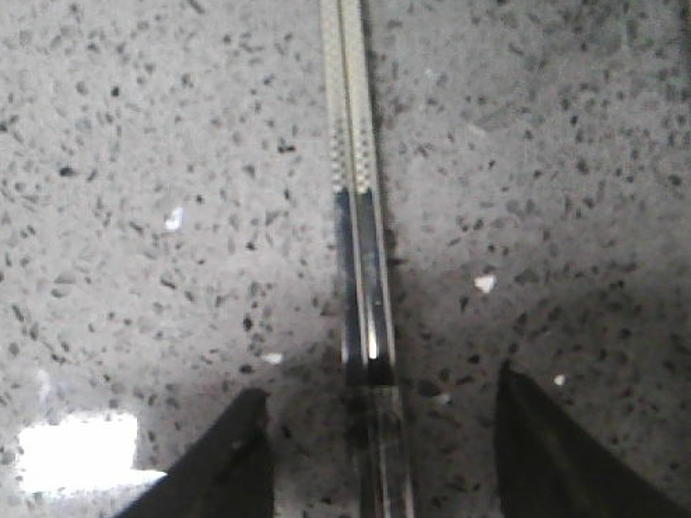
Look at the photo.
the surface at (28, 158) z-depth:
13.1 cm.
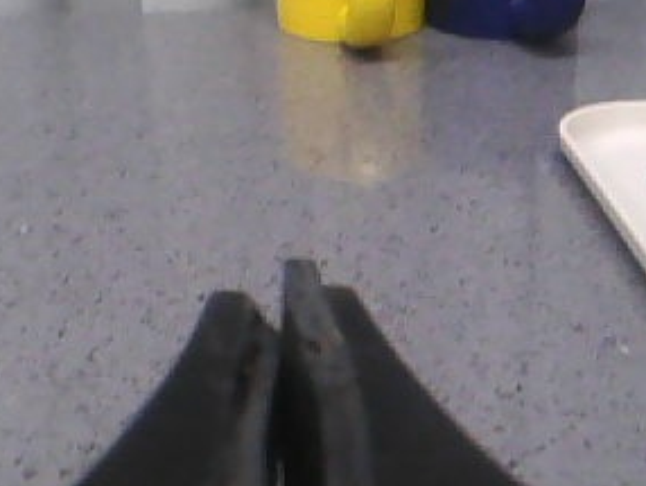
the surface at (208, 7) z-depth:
69.4 cm.
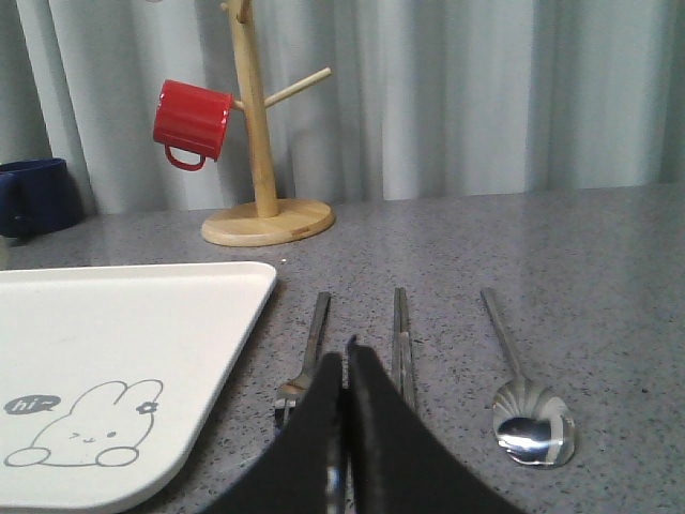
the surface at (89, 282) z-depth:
47.1 cm.
